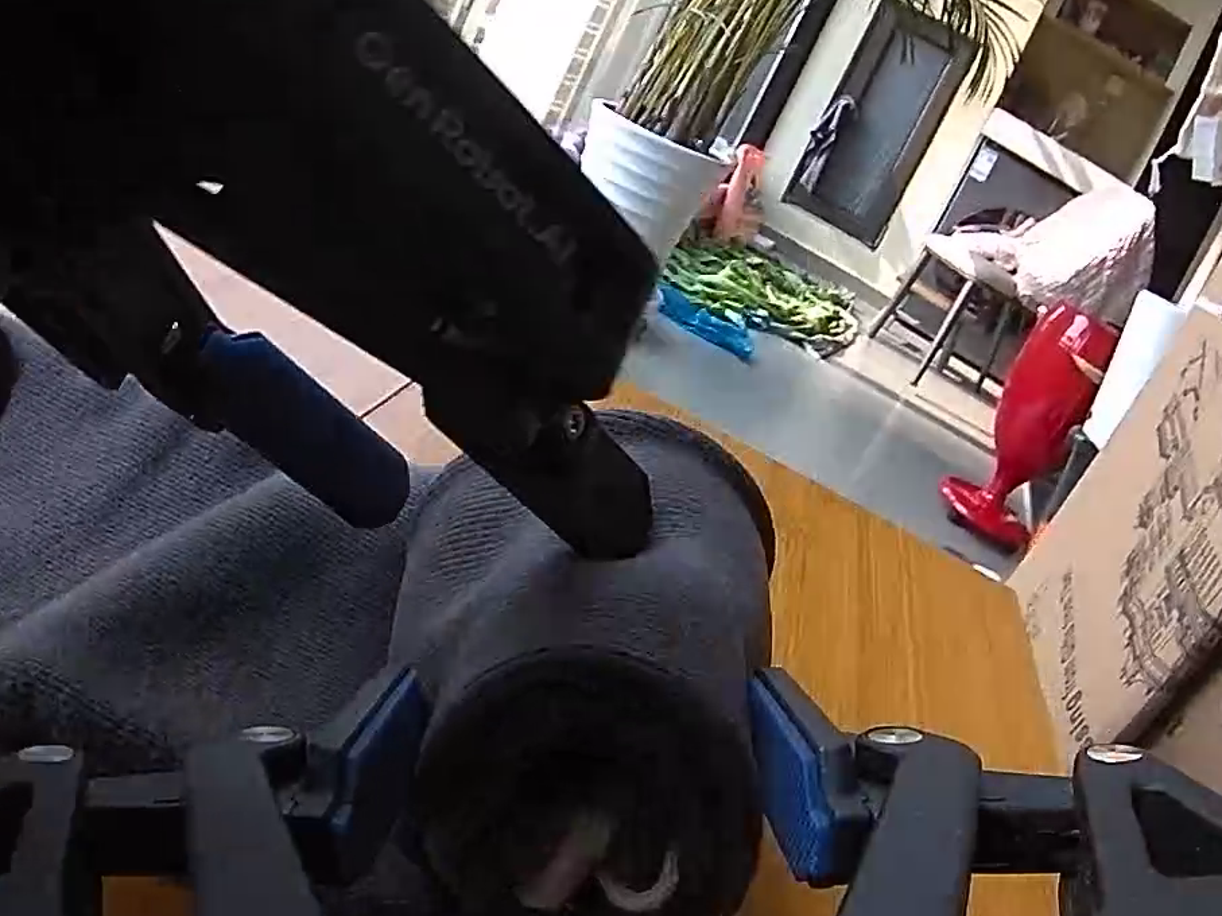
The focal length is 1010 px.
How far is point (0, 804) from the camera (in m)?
0.076
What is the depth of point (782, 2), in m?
1.892
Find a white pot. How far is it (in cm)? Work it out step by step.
Pixel: (650, 178)
Edge pixels: (587, 143), (694, 214)
Size in the image = √((694 - 587)² + (214 - 143)²) = 128 px
True size ≈ 26.2 cm
Distance = focal length × true size / size in the image = 1010 × 26.2 / 128 = 206.7 cm
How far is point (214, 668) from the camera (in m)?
0.173
